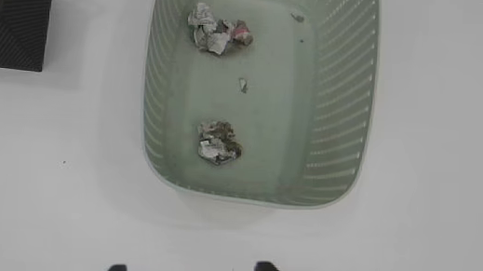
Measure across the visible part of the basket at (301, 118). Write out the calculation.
Physical size ≈ 15.8 cm
Edges: (145, 90), (373, 90)
Size in the image = 373 - 145 = 228 px
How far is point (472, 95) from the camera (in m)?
0.418
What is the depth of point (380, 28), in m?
0.319
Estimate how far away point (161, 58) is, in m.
0.348
